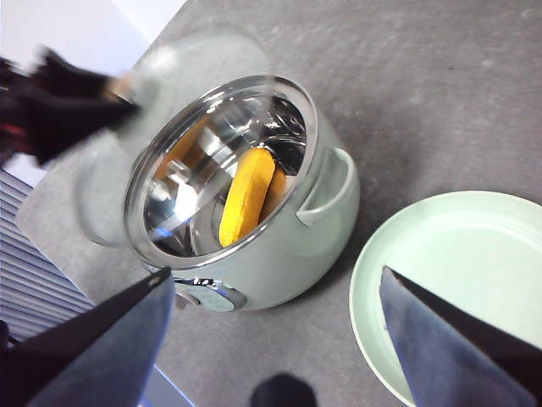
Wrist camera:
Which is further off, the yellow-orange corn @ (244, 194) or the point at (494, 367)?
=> The yellow-orange corn @ (244, 194).
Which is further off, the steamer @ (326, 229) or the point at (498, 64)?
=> The point at (498, 64).
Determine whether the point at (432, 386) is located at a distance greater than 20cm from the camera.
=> No.
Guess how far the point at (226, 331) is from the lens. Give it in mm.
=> 452mm.
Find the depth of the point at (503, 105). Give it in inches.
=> 16.7in.
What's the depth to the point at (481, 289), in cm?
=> 33.7cm.
